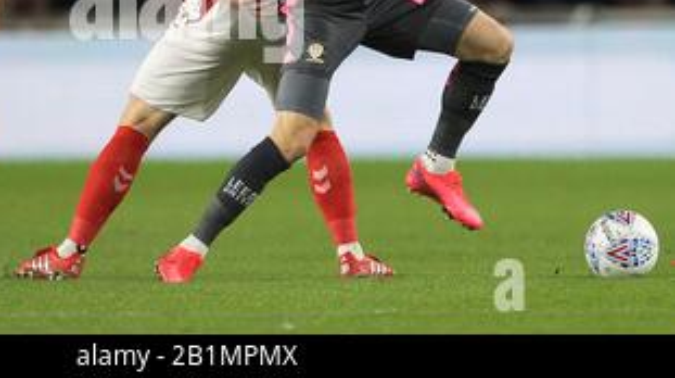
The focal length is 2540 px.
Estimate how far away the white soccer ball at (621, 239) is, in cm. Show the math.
Endpoints: (584, 242), (660, 242)
True size ≈ 32.3 cm
Size in the image = 660 − 584 = 76 px
Distance from the camera = focal length × true size ÷ size in the image = 2540 × 32.3 ÷ 76 = 1079.5 cm
